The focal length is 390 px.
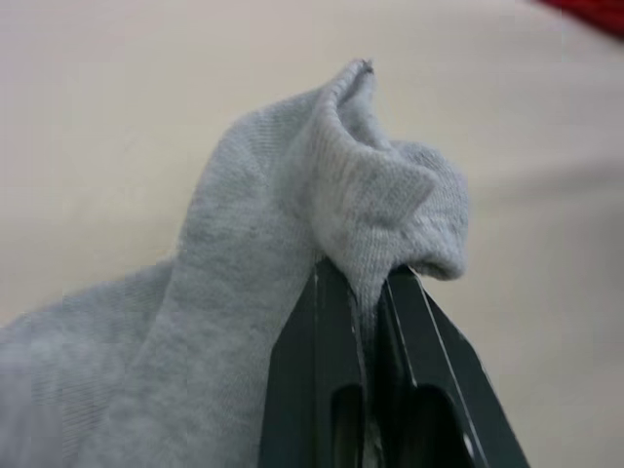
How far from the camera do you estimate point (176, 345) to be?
95 mm

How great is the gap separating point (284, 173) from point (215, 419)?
0.06 m

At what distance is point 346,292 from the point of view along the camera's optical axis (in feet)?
0.23

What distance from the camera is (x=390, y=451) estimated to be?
0.213ft

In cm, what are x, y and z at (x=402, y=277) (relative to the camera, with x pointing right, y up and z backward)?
(1.7, -0.8, -7.2)

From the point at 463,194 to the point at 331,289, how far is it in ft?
0.15

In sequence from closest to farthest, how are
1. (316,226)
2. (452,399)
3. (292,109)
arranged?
1. (452,399)
2. (316,226)
3. (292,109)

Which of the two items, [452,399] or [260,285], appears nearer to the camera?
[452,399]

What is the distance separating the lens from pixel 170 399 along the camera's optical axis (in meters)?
0.09

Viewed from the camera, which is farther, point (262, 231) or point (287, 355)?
point (262, 231)

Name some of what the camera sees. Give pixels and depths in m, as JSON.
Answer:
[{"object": "sock fabric", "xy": [323, 194], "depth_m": 0.088}]

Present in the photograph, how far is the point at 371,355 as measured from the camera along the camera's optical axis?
70mm

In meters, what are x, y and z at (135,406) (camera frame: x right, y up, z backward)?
(-0.041, -0.040, -0.087)

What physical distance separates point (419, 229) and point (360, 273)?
0.01 metres

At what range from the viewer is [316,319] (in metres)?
0.07

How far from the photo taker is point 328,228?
3.23 inches

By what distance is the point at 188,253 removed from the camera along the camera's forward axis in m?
0.11
